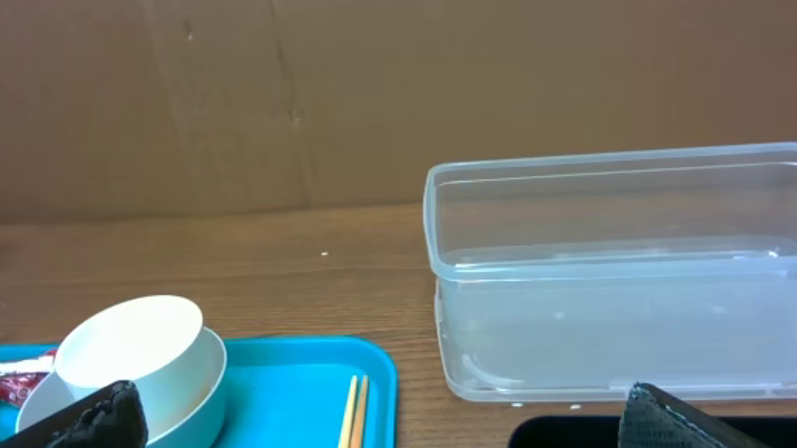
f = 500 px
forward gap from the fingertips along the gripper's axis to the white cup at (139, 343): 6.3 inches
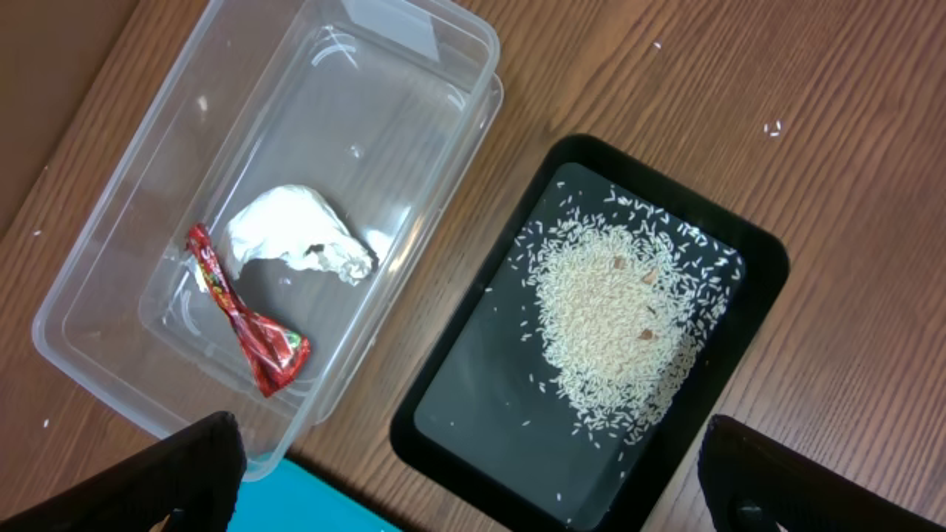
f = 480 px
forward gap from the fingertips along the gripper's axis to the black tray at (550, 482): 7.8 inches
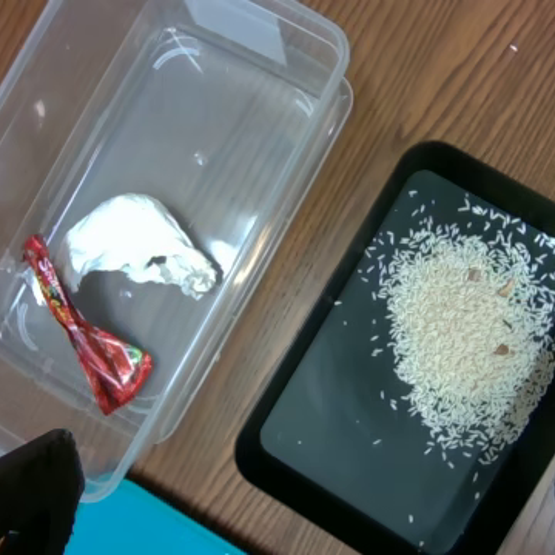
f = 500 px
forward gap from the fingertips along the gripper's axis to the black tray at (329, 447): 8.6 inches
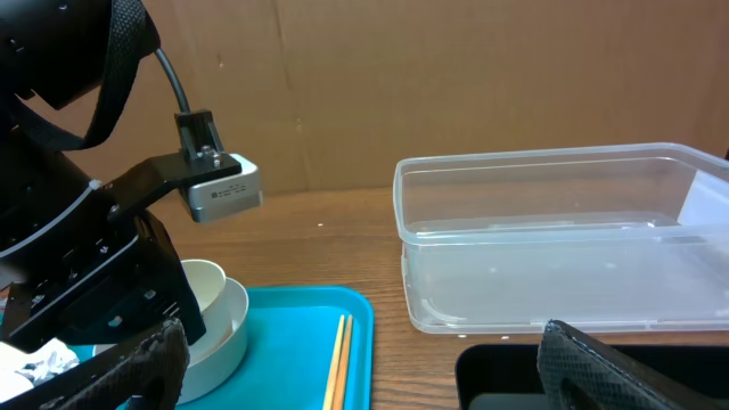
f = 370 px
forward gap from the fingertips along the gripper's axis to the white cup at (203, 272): 7.0 inches
